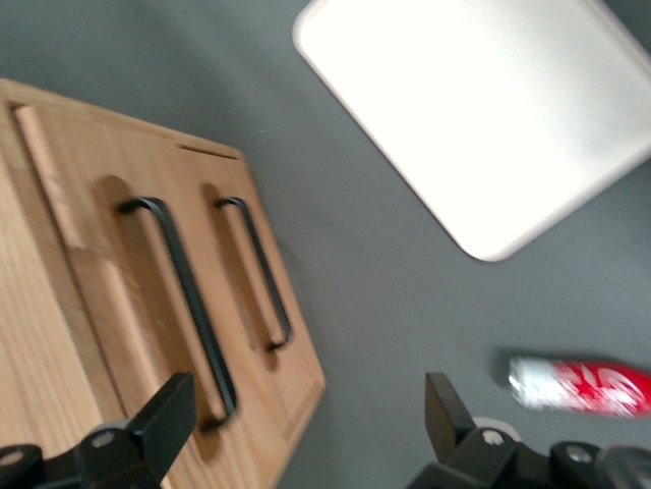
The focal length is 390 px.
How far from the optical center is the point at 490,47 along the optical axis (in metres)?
0.445

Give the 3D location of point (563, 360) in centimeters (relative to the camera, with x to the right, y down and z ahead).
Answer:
(28.3, 14.0, 47.3)

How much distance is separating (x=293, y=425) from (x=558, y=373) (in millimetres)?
308

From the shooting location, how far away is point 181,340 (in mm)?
279

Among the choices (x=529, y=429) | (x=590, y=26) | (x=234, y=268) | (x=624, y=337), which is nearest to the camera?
(x=234, y=268)

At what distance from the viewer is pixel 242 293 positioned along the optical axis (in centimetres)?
39.2

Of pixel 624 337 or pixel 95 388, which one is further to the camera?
pixel 624 337

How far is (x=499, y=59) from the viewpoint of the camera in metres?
0.444

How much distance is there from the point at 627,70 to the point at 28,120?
542 millimetres

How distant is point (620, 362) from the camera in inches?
18.04

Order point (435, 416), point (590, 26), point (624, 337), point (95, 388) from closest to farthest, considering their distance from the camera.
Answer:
point (435, 416) < point (95, 388) < point (590, 26) < point (624, 337)

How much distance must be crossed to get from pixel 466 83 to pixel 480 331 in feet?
0.989

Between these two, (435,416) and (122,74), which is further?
(122,74)

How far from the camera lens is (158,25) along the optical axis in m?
0.534

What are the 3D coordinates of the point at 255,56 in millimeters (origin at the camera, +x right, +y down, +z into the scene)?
(-97, -246, 509)

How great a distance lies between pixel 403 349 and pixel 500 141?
11.27 inches

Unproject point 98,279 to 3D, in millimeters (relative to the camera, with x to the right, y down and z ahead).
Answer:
(-141, 21, 236)

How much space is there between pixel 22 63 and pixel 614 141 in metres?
0.814

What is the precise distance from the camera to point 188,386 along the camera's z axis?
13.8 centimetres

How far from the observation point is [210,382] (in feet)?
0.970

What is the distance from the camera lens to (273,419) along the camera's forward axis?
0.373 meters

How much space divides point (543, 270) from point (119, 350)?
44.7 cm

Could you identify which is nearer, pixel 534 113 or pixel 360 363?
pixel 534 113
